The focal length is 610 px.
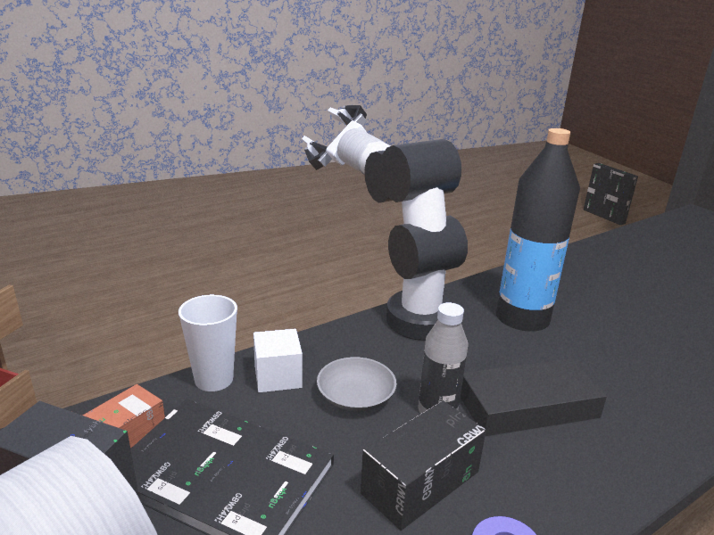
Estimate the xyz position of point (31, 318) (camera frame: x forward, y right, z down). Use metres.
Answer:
(2.506, -1.332, 0.210)

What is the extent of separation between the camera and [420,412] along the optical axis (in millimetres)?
790

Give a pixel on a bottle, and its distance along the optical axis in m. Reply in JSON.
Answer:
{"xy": [539, 236], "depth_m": 0.899}

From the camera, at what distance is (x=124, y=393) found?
742 mm

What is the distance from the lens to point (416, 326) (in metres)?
0.925

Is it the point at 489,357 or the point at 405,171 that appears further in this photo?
the point at 489,357

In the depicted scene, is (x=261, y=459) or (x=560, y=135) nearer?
(x=261, y=459)

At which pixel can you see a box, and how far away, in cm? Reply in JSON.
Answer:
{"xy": [531, 396], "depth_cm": 77.4}

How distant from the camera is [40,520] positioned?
0.636ft

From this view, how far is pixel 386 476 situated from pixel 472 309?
1.502ft

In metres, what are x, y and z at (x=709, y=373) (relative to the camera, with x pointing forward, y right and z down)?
(0.895, 0.516, 0.155)

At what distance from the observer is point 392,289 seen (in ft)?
9.326

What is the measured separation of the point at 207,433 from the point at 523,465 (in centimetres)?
37.3

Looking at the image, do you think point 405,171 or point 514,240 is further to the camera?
point 514,240

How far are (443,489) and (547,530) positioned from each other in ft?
0.373

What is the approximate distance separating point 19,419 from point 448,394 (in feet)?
1.528

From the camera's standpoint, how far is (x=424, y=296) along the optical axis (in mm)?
925

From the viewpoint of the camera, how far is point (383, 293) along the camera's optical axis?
9.196 ft

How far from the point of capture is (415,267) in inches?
34.58

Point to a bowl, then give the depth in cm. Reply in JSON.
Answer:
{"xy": [356, 383], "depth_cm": 83.4}
